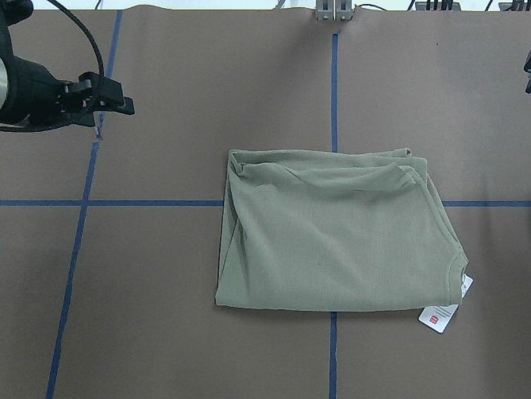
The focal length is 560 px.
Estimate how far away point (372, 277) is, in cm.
83.1
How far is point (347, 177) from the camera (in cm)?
86.7
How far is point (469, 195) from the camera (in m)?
0.90
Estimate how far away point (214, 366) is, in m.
0.81
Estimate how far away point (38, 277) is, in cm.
85.2
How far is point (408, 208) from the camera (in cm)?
88.3
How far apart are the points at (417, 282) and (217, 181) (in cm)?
36.8
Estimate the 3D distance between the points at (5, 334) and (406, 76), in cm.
77.0
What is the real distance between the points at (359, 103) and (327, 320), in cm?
39.7
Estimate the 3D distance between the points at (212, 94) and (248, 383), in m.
0.51
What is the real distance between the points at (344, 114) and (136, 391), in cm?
56.1
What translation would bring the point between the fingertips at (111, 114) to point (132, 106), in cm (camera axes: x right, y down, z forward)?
3.9, -0.2, -2.7
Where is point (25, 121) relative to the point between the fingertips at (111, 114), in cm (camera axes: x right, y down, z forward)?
-3.6, 4.6, -13.7
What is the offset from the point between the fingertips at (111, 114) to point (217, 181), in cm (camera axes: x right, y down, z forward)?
10.5, 6.5, 16.0
